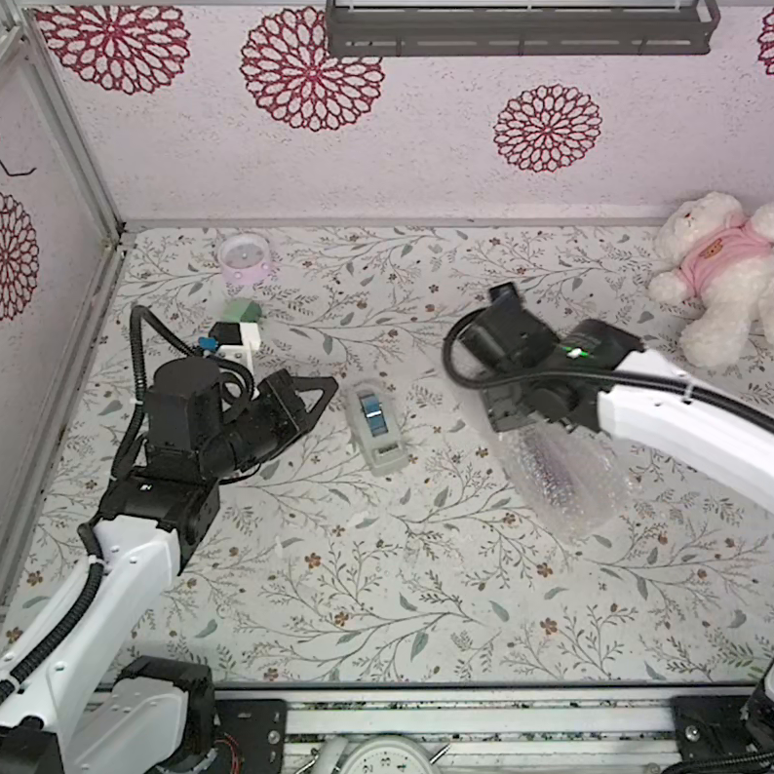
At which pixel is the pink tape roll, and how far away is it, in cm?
(249, 264), 115.1 cm
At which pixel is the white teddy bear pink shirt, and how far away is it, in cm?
(722, 260), 107.0 cm
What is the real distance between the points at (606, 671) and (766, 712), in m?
0.177
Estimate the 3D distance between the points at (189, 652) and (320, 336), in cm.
45.0
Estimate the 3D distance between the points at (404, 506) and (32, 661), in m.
0.519
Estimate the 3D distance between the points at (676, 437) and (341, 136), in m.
0.777
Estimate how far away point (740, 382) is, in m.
1.044
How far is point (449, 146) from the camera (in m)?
1.178
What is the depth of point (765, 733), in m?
0.661
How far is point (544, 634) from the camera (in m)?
0.825
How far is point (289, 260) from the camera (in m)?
1.189
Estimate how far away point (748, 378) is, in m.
1.045
